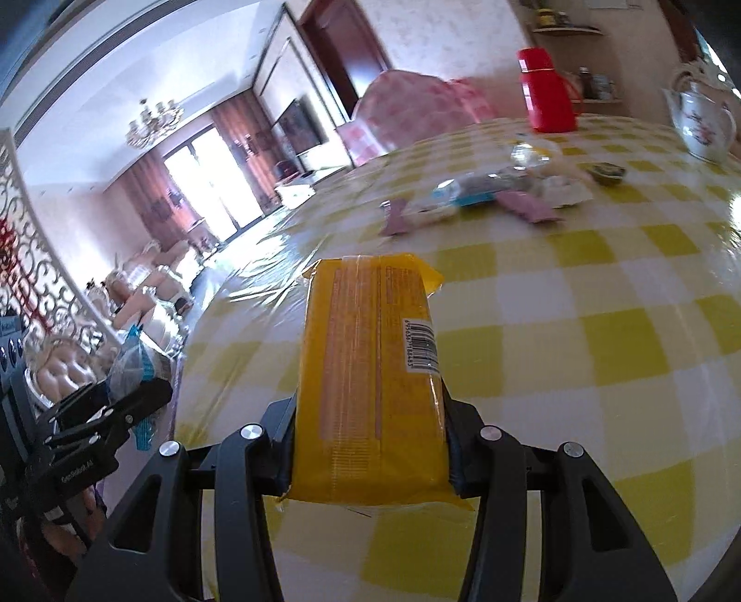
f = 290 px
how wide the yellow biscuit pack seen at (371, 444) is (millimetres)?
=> 46 millimetres
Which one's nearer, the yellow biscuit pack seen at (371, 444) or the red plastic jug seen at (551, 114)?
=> The yellow biscuit pack
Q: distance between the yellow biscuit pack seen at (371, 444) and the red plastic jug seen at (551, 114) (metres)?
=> 0.782 metres
